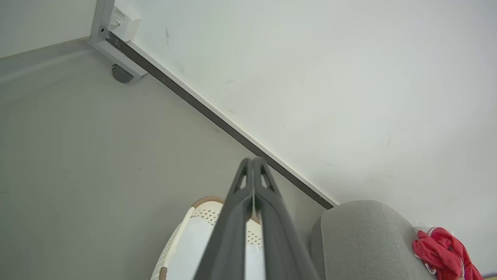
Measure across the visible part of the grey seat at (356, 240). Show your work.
Actual span: about 31.8 cm
Endpoints: (311, 240), (413, 240)
Span in the image = 413 - 311 = 102 px
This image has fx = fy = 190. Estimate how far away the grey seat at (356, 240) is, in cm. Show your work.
Depth = focal length * actual span / span in the image = 190 * 31.8 / 102 = 59.2 cm
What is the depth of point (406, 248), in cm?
50.8
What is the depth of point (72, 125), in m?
0.467
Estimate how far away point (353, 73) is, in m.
0.619
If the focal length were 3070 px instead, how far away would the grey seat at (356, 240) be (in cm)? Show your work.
Depth = focal length * actual span / span in the image = 3070 * 31.8 / 102 = 957.1 cm
